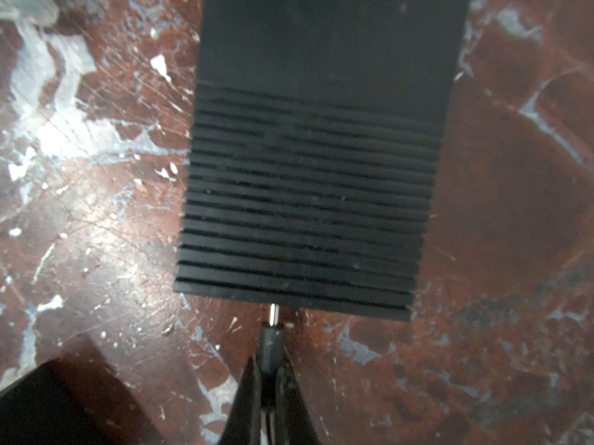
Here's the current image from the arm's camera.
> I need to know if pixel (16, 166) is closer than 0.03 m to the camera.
No.
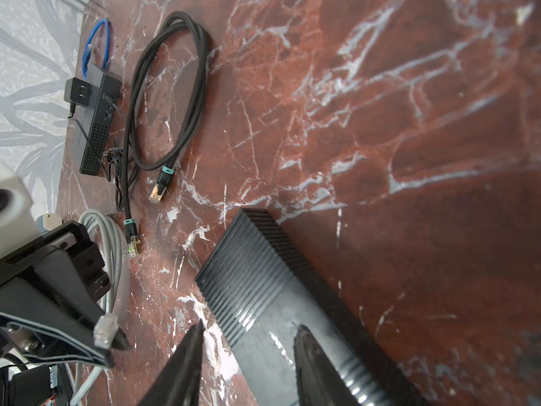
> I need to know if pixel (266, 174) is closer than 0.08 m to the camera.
No.
